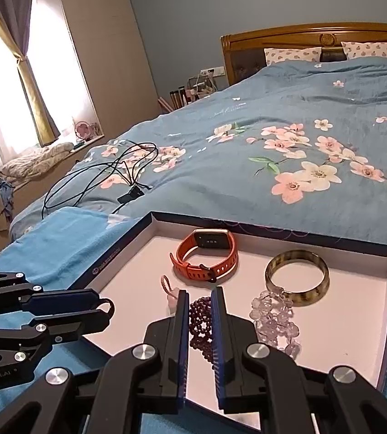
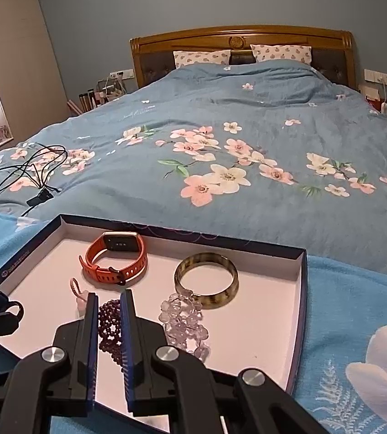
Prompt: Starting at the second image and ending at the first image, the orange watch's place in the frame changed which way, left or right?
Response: right

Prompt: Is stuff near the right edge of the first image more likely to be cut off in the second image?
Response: no

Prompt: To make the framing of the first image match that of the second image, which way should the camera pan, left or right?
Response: right

